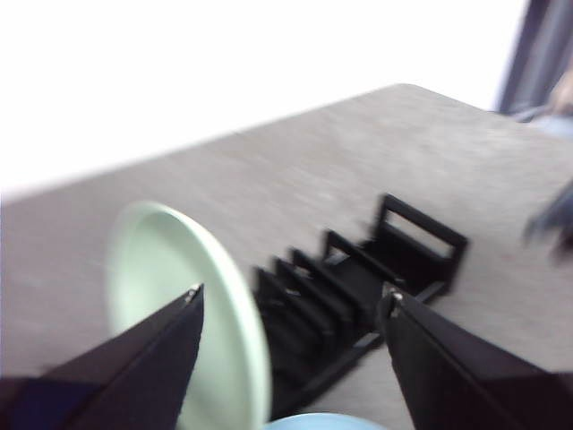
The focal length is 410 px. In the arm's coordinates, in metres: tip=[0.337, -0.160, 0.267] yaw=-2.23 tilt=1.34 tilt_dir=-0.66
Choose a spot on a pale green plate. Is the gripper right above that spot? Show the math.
Pale green plate: pixel (164, 254)
Going straight down, the gripper lands: below the image
Offset right in the image ≈ -0.101 m
Offset up in the image ≈ 0.162 m
Image right, in the arm's axes = (cos(yaw), sin(yaw)) = (cos(-2.23), sin(-2.23)) = (-0.612, -0.790)
Image up, in the arm's axes = (-sin(yaw), cos(yaw)) = (0.790, -0.612)
Move = offset right × image right + offset up × image up = -0.101 × (-0.612, -0.790) + 0.162 × (0.790, -0.612) = (0.190, -0.019) m
Goal = tip + move = (0.337, -0.160) + (0.190, -0.019) = (0.527, -0.179) m
Distance to move = √(0.190² + (-0.019)²) = 0.191 m
Lined up (within 0.02 m)? 0.191 ≥ 0.02, so no
